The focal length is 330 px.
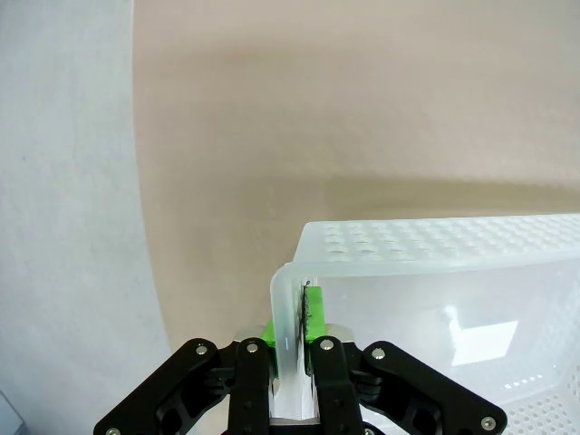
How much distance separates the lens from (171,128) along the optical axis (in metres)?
0.185

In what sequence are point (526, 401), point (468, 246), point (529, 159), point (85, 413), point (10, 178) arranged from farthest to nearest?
point (85, 413)
point (10, 178)
point (526, 401)
point (529, 159)
point (468, 246)

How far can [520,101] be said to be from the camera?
15.4 cm

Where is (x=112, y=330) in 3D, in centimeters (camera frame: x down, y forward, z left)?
(54.3, 142.2, 88.4)

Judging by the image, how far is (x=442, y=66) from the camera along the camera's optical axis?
155mm

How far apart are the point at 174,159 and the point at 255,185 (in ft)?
0.174

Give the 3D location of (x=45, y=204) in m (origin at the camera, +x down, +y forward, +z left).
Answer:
(-0.082, 1.221, 1.122)

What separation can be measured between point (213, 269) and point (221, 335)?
56 millimetres

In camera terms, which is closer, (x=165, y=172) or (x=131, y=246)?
(x=165, y=172)

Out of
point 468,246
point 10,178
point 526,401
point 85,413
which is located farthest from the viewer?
point 85,413

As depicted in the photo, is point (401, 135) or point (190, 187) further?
point (190, 187)

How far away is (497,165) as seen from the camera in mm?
169

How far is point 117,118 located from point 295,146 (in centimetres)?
113.5

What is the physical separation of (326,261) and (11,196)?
1817mm

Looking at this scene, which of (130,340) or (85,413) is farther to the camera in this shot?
(85,413)

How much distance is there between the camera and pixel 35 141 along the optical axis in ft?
3.685

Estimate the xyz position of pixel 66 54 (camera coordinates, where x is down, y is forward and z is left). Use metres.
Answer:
(-0.676, 0.985, 0.900)

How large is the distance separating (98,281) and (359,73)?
4.998ft

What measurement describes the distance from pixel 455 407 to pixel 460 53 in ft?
0.573

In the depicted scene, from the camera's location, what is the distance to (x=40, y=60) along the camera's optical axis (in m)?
0.996

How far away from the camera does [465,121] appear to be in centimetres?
16.4

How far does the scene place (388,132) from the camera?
17.2cm

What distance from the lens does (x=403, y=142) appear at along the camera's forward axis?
17.3 centimetres
